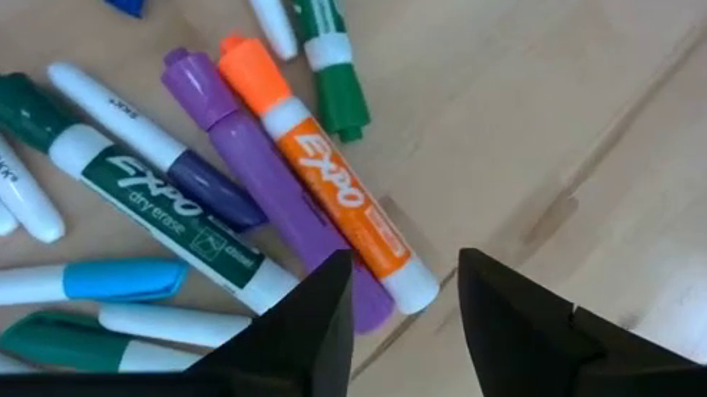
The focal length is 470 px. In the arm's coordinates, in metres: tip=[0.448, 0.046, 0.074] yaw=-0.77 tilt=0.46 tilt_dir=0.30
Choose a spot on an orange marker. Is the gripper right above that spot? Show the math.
Orange marker: at (331, 198)
Where the gripper would land: (360, 251)
Error right in the image ~ -0.011 m
Error up in the image ~ 0.019 m
Image right, in the arm's axes = (cos(yaw), sin(yaw)) = (cos(-0.77), sin(-0.77)) = (0.718, -0.696)
Image up, in the arm's axes = (-sin(yaw), cos(yaw)) = (0.696, 0.718)
Move = error right * image right + error up * image up = -0.011 * (0.718, -0.696) + 0.019 * (0.696, 0.718) = (0.005, 0.021) m
Target = tip + move = (0.448, 0.046) + (0.005, 0.021) = (0.453, 0.067) m
Distance to move = sqrt(0.005**2 + 0.021**2) = 0.022 m
Lined up (within 0.02 m)? 0.022 >= 0.02, so no
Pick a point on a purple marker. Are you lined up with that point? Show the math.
Purple marker: at (260, 191)
Where the gripper would land: (360, 251)
Error right in the image ~ -0.036 m
Error up in the image ~ 0.021 m
Image right, in the arm's axes = (cos(yaw), sin(yaw)) = (cos(-0.77), sin(-0.77)) = (0.718, -0.696)
Image up, in the arm's axes = (-sin(yaw), cos(yaw)) = (0.696, 0.718)
Move = error right * image right + error up * image up = -0.036 * (0.718, -0.696) + 0.021 * (0.696, 0.718) = (-0.011, 0.040) m
Target = tip + move = (0.448, 0.046) + (-0.011, 0.040) = (0.437, 0.086) m
Distance to move = sqrt((-0.011)**2 + 0.040**2) = 0.041 m
Lined up (within 0.02 m)? 0.041 >= 0.02, so no
